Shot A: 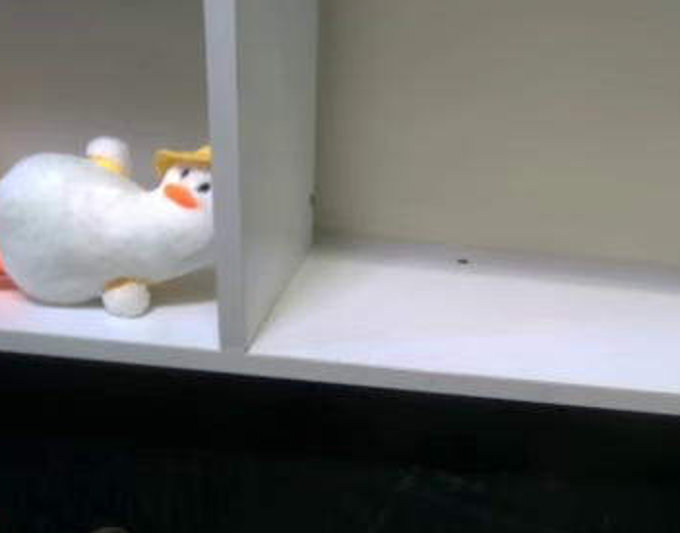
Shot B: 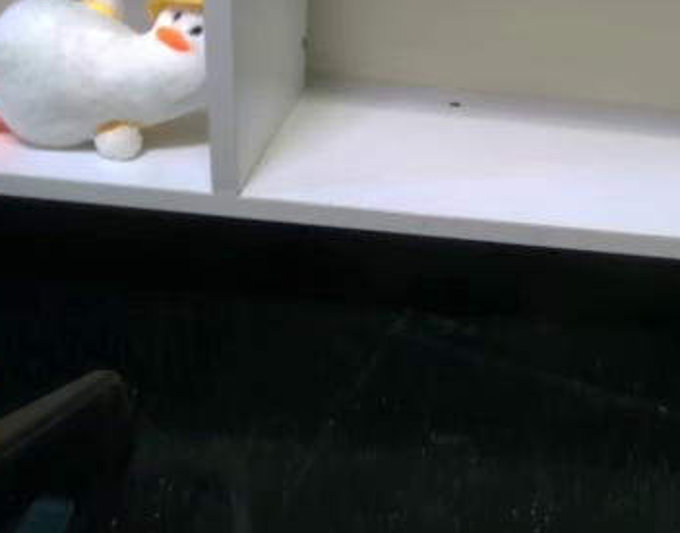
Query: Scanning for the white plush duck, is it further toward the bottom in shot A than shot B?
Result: yes
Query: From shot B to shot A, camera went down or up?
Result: up
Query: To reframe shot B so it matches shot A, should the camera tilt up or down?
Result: up
